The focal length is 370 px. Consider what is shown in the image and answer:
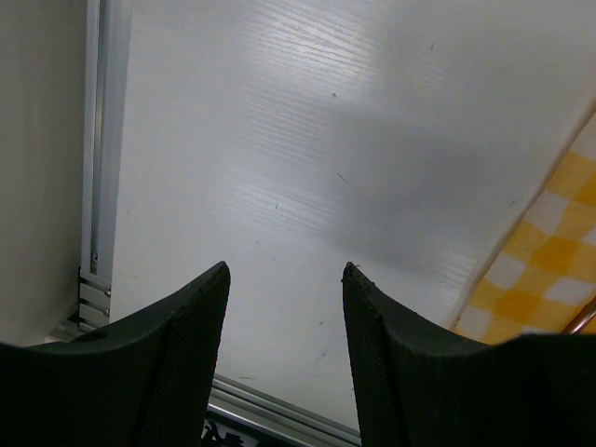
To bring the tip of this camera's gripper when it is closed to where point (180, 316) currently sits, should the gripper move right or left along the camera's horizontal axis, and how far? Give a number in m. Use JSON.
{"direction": "left", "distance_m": 0.023}

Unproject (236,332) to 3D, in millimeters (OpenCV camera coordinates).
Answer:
(-59, 101, 349)

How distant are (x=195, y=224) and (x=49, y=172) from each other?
13.3 cm

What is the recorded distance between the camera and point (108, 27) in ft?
0.88

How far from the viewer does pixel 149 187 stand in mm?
302

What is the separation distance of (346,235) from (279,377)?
0.17 m

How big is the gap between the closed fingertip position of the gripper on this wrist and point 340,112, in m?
0.14

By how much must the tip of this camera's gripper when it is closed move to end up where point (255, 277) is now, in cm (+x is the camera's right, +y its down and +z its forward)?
(-3.1, 2.7, 16.8)

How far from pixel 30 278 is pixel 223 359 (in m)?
0.20

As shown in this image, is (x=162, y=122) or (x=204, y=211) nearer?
(x=162, y=122)

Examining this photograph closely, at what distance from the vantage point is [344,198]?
269 mm

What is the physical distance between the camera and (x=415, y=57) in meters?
0.22

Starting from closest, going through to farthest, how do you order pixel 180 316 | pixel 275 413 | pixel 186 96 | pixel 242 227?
1. pixel 180 316
2. pixel 186 96
3. pixel 242 227
4. pixel 275 413

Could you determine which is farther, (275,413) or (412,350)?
(275,413)

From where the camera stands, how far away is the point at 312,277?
0.998ft

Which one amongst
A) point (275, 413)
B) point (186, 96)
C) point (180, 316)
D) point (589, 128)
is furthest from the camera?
point (275, 413)

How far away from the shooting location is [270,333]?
0.34 metres

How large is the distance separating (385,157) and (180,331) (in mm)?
200

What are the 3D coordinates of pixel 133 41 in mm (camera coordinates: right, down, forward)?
(-116, -130, 254)

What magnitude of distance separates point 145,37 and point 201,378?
9.53 inches

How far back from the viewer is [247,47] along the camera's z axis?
0.24m

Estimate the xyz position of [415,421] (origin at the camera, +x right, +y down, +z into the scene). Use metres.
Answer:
(0.019, 0.032, 0.060)

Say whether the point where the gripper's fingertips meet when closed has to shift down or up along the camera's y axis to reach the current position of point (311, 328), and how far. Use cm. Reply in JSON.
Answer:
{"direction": "down", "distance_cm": 7.4}

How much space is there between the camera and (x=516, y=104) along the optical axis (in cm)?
22.0

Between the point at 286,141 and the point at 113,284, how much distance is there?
231 mm

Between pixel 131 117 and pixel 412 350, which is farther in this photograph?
pixel 131 117

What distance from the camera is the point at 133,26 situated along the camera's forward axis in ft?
0.82
